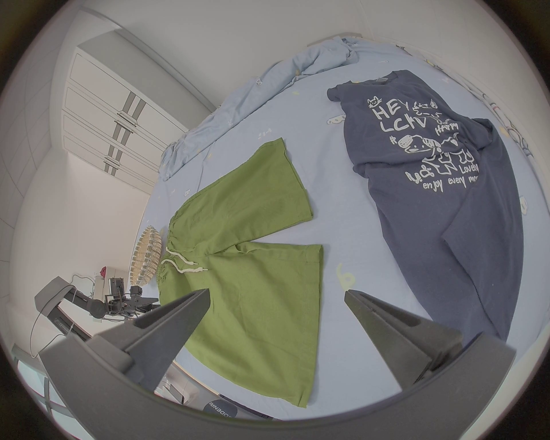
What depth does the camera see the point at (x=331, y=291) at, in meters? 0.189 m
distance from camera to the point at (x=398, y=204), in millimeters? 167 mm
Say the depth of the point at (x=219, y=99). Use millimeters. 1280 mm
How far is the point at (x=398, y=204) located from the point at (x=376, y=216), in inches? 1.4 in
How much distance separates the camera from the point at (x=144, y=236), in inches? 23.0 in
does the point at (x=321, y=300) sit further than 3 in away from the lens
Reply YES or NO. YES
